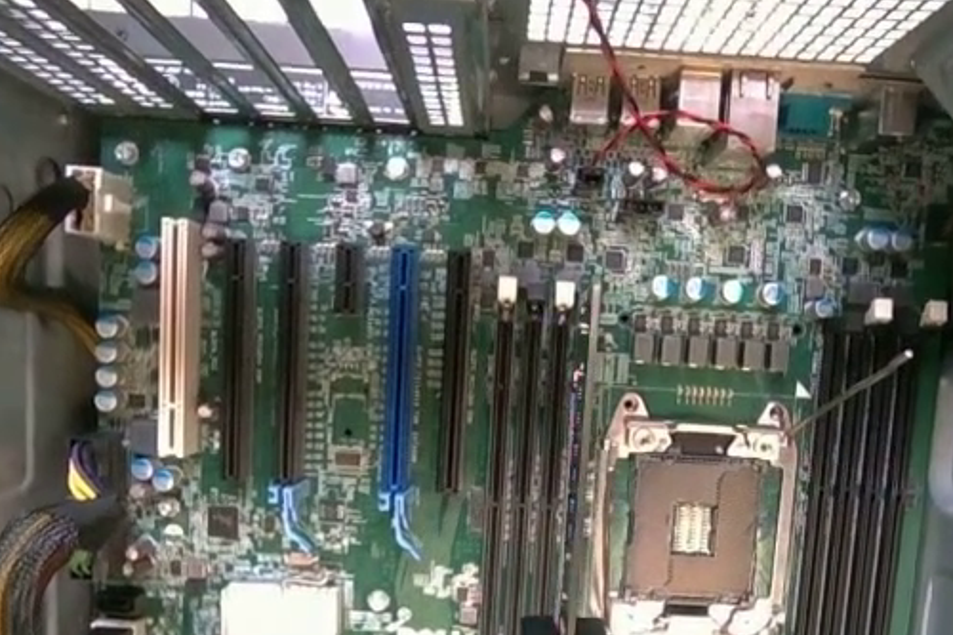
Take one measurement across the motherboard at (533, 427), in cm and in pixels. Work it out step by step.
Physical size ≈ 31.1 cm
Edge pixels: (122, 444), (931, 412)
Apparent size = √((931 − 122)² + (444 − 412)²) = 810 px
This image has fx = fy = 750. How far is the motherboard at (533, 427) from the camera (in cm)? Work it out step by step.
Depth = focal length × physical size / apparent size = 750 × 31.1 / 810 = 28.8 cm
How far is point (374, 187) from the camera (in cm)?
28.1
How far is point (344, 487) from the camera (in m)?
0.291
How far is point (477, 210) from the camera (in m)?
0.282
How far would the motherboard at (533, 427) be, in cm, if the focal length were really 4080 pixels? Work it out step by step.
Depth = focal length × physical size / apparent size = 4080 × 31.1 / 810 = 156.7 cm
